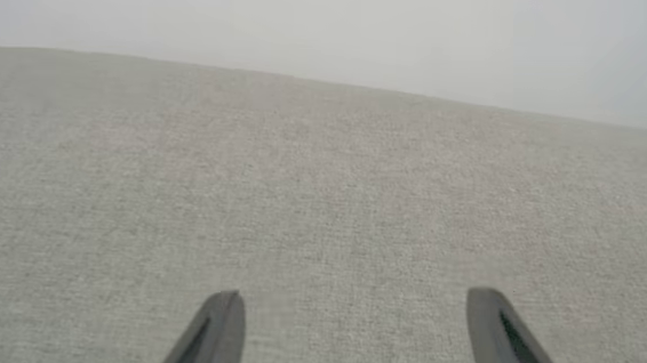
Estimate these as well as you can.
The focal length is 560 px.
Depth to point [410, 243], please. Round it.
around 27 centimetres
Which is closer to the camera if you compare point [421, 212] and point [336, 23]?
point [421, 212]
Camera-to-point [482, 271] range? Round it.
around 26 centimetres
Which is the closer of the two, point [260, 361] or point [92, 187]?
point [260, 361]
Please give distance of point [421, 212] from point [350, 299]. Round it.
around 8 centimetres
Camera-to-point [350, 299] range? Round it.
around 24 centimetres
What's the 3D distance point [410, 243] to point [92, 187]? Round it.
around 17 centimetres
